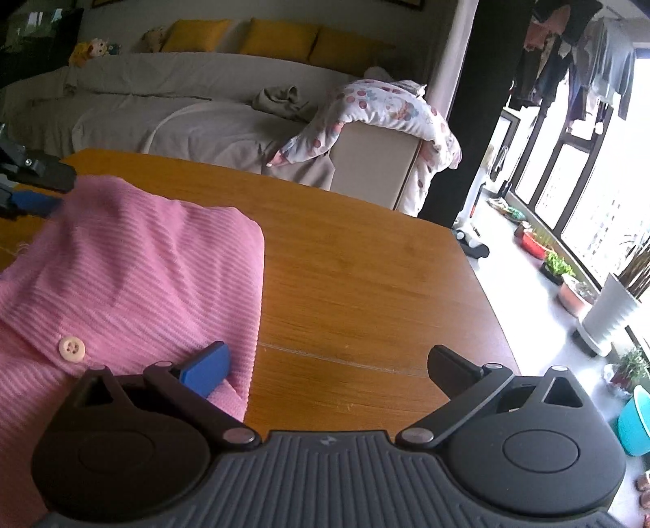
pixel [526, 132] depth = 2.94 m
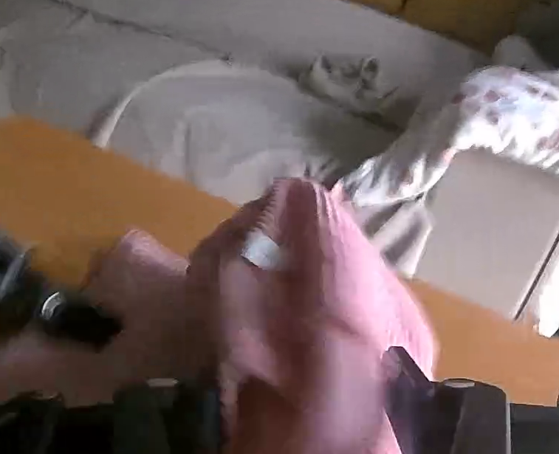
pixel [138, 74] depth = 1.14 m
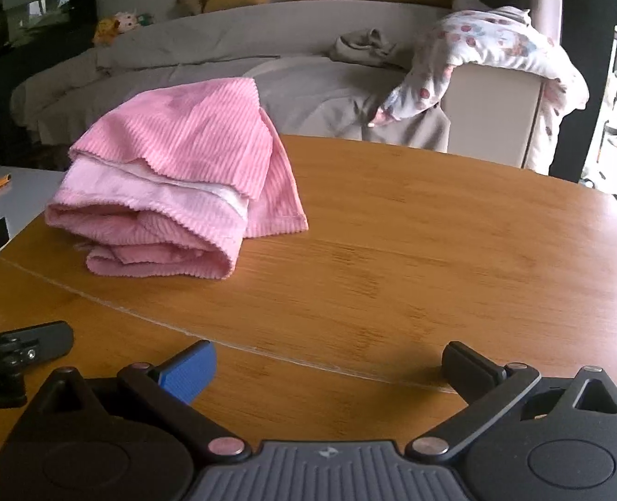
pixel [543, 383] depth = 0.08 m
